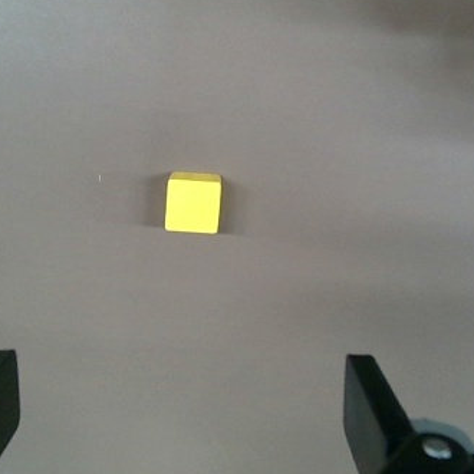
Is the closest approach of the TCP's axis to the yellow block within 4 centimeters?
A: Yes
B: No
A: Yes
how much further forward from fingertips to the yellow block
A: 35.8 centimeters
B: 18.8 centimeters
A: 35.8 centimeters
